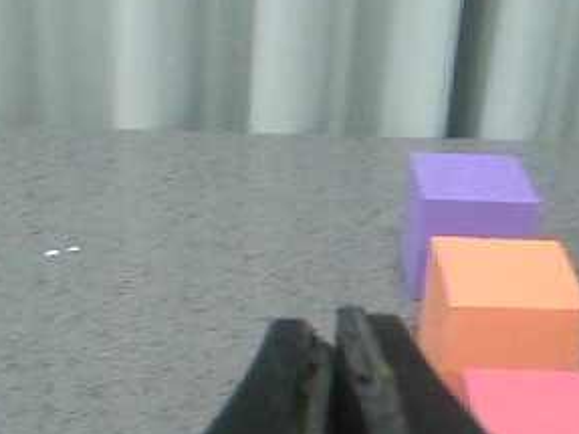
viewer distance to the spot at pixel (245, 101): 0.736 m
closest between the spot at pixel (71, 428) and the spot at pixel (19, 61): The spot at pixel (71, 428)
the spot at pixel (126, 77) depth estimate: 0.701 m
d_depth(the spot at pixel (483, 140), the spot at pixel (289, 358)): 0.612 m
